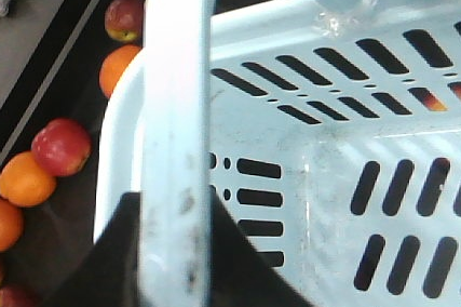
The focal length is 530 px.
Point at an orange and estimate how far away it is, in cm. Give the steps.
Location: (24, 183)
Edge pixels: (6, 163), (41, 201)
Size in pixels = √((41 - 6)² + (201 - 163)²) = 52 px
Physical size ≈ 8.8 cm
Distance from the camera = focal length · physical size / size in pixels = 530 · 8.8 / 52 = 89.7 cm
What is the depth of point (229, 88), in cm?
25.7
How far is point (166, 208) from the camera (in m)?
0.086
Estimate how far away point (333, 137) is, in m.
0.318
